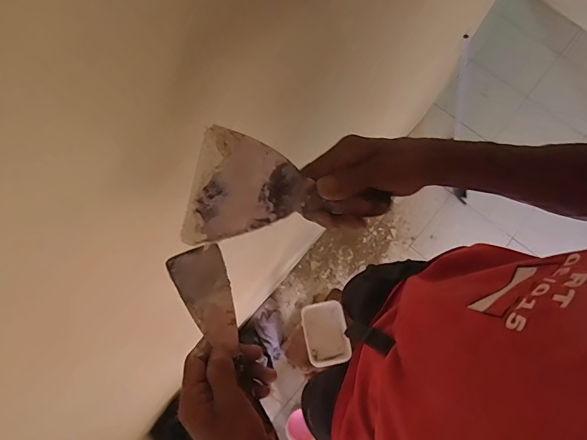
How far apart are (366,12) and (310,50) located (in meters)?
0.423

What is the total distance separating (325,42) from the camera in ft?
6.347

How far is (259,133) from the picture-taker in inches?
95.52

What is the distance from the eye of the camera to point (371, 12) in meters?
1.678

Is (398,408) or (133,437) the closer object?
(398,408)

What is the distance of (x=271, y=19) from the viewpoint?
74.89 inches

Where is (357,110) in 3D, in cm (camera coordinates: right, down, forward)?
(36.4, -61.9, 226.9)

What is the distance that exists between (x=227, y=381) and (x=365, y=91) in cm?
202.2

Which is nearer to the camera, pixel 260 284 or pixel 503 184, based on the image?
pixel 503 184

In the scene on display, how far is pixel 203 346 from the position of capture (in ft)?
1.195

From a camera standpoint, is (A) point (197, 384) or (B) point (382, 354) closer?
(A) point (197, 384)

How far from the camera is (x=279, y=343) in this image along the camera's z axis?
2031 mm

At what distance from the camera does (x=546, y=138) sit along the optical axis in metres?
2.447

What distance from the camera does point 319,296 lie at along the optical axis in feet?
7.004

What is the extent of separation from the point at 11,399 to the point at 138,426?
0.323m

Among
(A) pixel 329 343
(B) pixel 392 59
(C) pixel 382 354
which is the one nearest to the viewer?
(C) pixel 382 354

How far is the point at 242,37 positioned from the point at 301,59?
32.1 centimetres

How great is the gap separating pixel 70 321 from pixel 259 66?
1644 millimetres

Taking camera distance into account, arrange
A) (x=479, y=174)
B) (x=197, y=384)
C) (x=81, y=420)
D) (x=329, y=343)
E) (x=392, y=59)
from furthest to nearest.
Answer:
(x=392, y=59)
(x=329, y=343)
(x=81, y=420)
(x=479, y=174)
(x=197, y=384)

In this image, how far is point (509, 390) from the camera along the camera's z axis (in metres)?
0.236

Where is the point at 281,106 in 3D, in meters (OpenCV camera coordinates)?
(-0.067, -0.649, 2.287)

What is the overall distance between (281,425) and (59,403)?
1187mm

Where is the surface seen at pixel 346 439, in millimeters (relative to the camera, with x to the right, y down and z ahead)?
(66, 273, 497)
